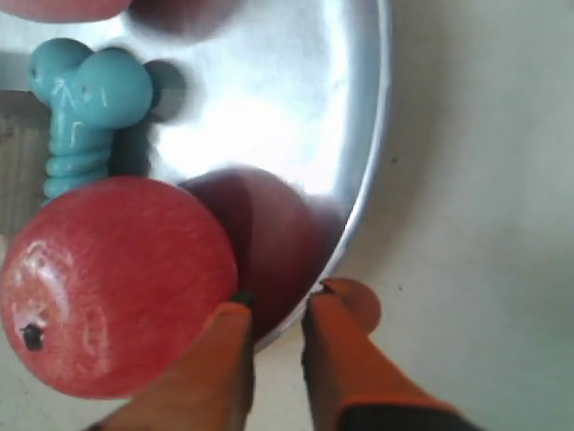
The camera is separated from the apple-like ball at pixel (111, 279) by 0.15 m.
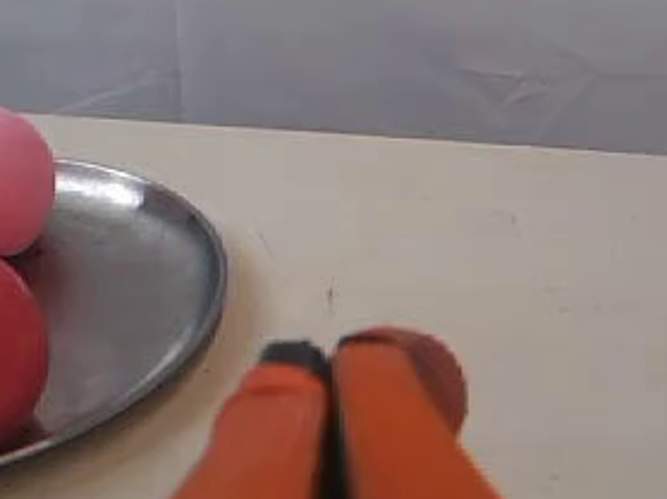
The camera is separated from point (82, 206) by 0.62 m.
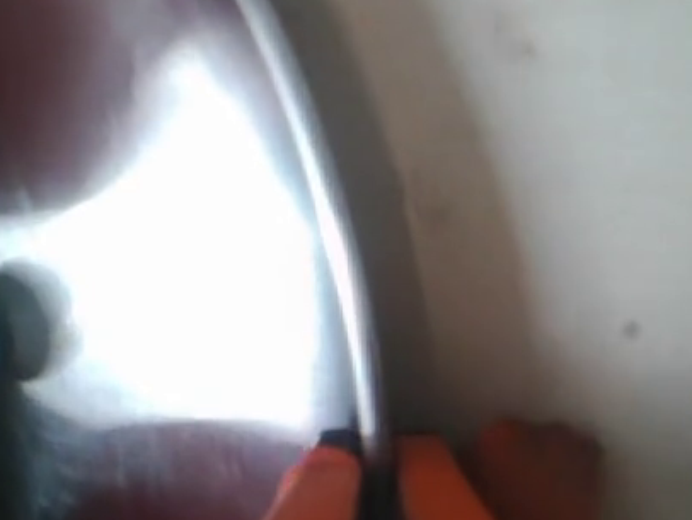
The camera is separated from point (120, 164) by 0.13 m.
